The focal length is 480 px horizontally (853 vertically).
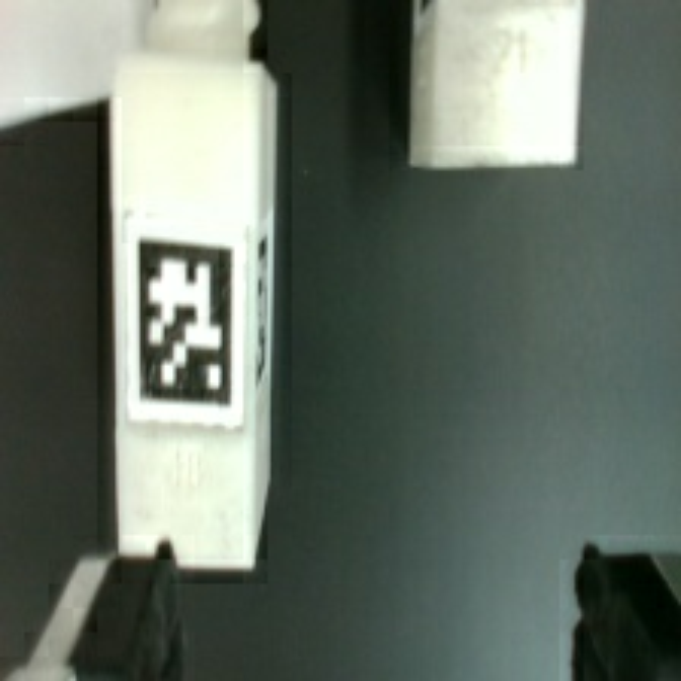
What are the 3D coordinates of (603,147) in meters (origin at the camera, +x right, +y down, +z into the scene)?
(0.071, -0.029, 0.132)

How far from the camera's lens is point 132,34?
0.408ft

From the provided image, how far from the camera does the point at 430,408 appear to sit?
13.8 centimetres

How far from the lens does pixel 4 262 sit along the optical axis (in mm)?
130

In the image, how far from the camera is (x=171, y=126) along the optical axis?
9.9cm

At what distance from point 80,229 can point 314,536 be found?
80 mm

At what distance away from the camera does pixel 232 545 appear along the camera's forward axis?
109 mm

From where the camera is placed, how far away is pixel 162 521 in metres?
0.109

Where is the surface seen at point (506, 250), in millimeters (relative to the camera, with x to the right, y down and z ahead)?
(45, -13, 134)

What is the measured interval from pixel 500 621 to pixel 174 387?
0.103m

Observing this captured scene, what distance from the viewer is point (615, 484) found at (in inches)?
5.63

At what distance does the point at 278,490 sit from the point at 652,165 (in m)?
0.117

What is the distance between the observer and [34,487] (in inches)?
5.38

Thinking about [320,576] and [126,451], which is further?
[320,576]

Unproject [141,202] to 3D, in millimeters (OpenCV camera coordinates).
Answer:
(-43, -16, 101)

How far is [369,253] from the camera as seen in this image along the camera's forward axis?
133mm

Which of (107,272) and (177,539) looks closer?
(177,539)

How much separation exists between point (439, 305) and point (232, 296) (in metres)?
0.060

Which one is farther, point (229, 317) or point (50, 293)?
point (50, 293)

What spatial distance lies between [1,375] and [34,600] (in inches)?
1.51
